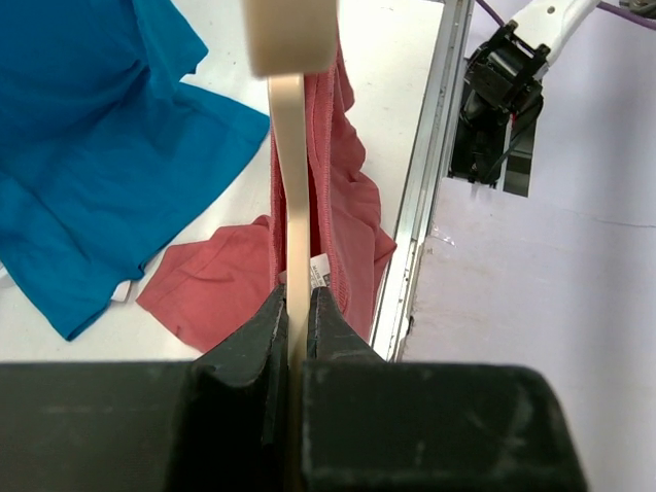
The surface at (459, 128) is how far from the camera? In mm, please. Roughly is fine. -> 594 millimetres
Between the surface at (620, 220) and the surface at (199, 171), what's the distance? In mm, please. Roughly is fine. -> 593 millimetres
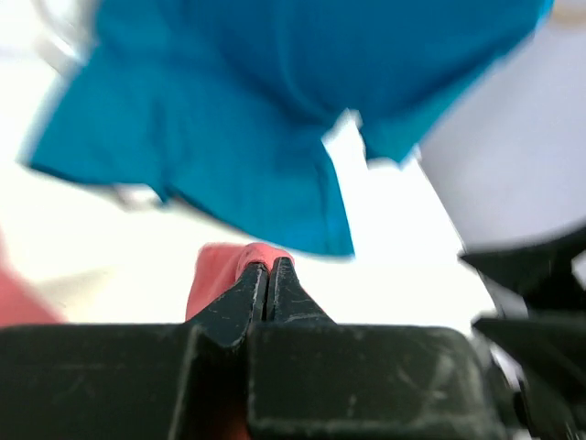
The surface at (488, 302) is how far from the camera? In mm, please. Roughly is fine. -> 676 millimetres
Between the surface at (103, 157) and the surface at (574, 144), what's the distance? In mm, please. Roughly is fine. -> 719 millimetres
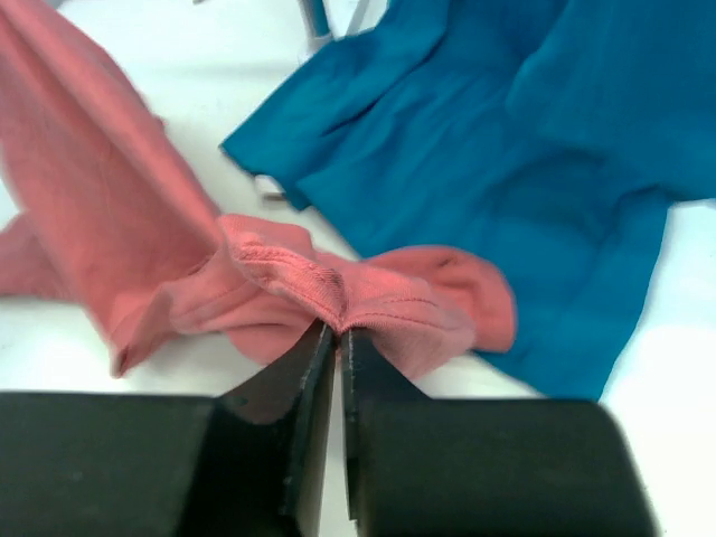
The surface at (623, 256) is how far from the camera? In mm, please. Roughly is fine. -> 295 millimetres
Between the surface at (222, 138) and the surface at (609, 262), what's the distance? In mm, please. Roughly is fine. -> 379 millimetres
